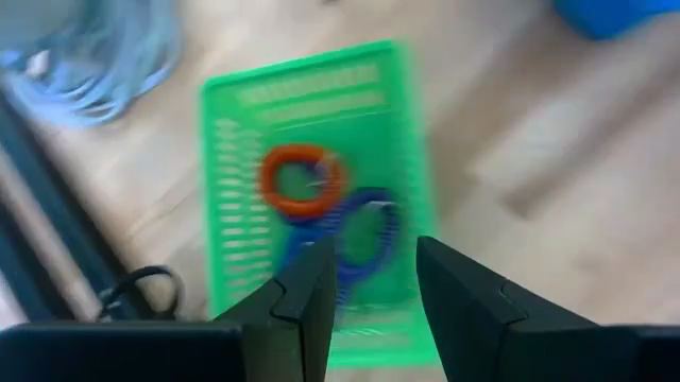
required lateral move for the orange coil located at (301, 181):
Left.
remaining stroke from the gripper tips to the blue coil located at (362, 239):
0.095 m.
